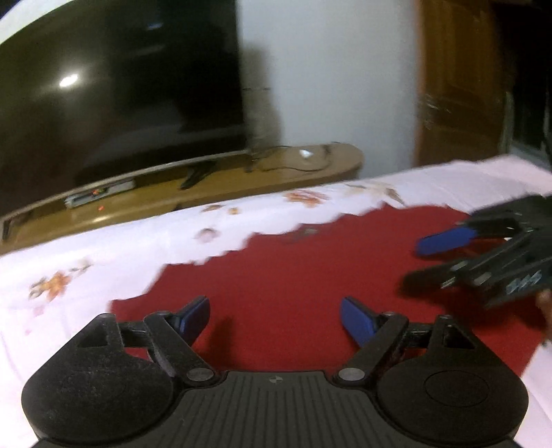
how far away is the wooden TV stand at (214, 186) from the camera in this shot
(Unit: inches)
27.3

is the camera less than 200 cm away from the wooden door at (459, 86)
Yes

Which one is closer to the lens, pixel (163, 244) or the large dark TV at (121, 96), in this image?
pixel (163, 244)

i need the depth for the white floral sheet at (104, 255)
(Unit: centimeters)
27.3

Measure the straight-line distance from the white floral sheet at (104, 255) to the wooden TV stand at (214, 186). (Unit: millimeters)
453

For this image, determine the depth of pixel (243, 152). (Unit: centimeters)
77.6

